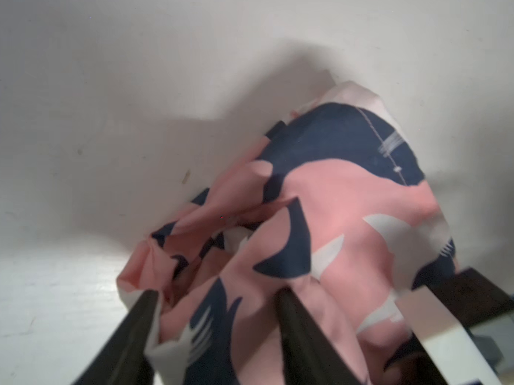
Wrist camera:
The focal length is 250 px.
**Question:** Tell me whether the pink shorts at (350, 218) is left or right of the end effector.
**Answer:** Right.

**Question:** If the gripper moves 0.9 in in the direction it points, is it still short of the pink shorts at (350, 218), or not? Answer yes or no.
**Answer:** Yes.

